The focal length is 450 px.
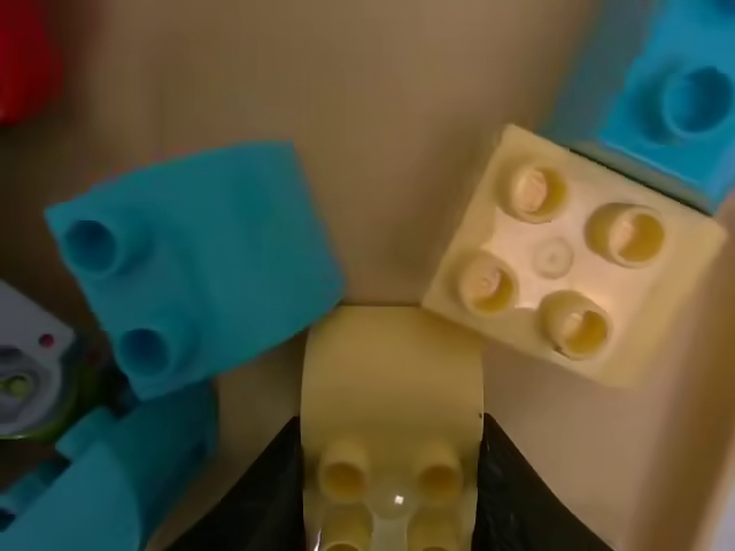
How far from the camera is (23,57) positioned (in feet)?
0.231

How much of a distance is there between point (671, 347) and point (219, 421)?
100mm

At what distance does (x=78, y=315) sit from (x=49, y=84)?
4.9 cm

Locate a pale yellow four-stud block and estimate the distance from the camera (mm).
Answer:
[551, 260], 72 mm

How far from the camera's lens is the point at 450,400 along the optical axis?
0.080m

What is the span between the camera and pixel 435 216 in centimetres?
9.0

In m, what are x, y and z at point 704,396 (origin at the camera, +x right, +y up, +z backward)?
(0.070, -0.025, -0.095)

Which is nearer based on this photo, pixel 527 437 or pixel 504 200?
pixel 504 200

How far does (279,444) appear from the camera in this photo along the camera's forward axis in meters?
0.078

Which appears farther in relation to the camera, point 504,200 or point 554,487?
point 554,487

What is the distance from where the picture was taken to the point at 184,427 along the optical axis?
0.088 metres

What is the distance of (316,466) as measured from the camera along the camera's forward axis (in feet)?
0.265

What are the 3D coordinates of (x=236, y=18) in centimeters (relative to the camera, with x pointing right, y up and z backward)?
(-2.7, 4.9, -8.4)

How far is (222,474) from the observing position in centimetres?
10.7

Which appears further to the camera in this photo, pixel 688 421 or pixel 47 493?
pixel 688 421

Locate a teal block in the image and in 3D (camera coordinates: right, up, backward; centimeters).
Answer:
(218,260), at (-2.4, 0.3, -6.6)

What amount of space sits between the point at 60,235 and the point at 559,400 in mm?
96

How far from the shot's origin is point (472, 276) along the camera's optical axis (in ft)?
0.241

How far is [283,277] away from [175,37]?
53 millimetres

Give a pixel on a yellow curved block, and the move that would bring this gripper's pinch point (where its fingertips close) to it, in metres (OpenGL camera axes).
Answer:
(391, 363), offset (0.002, 0.019, 0.012)
